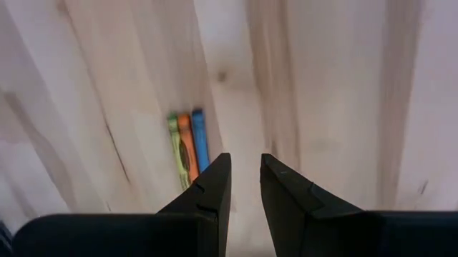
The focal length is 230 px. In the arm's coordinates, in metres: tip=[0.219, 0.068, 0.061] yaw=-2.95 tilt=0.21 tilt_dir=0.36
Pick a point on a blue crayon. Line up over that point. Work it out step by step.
Blue crayon: at (199, 132)
Spot straight below the gripper: (260, 117)
Gap right in the image ≈ -0.045 m
Gap up in the image ≈ -0.013 m
Image right, in the arm's axes = (cos(yaw), sin(yaw)) = (cos(-2.95), sin(-2.95)) = (-0.982, -0.190)
Image up, in the arm's axes = (-sin(yaw), cos(yaw)) = (0.190, -0.982)
Move = gap right * image right + gap up * image up = -0.045 * (-0.982, -0.190) + (-0.013) * (0.190, -0.982) = (0.042, 0.021) m
Target = tip + move = (0.219, 0.068) + (0.042, 0.021) = (0.261, 0.089) m
Length of the move = sqrt(0.042^2 + 0.021^2) = 0.047 m
Lined up before moving (within 0.02 m)? 0.047 >= 0.02, so no
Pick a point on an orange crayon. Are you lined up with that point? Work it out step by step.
Orange crayon: at (187, 148)
Spot straight below the gripper: (260, 117)
Gap right in the image ≈ -0.055 m
Gap up in the image ≈ -0.027 m
Image right, in the arm's axes = (cos(yaw), sin(yaw)) = (cos(-2.95), sin(-2.95)) = (-0.982, -0.190)
Image up, in the arm's axes = (-sin(yaw), cos(yaw)) = (0.190, -0.982)
Move = gap right * image right + gap up * image up = -0.055 * (-0.982, -0.190) + (-0.027) * (0.190, -0.982) = (0.049, 0.037) m
Target = tip + move = (0.219, 0.068) + (0.049, 0.037) = (0.268, 0.105) m
Length of the move = sqrt(0.049^2 + 0.037^2) = 0.061 m
Lined up (within 0.02 m)? 0.061 >= 0.02, so no
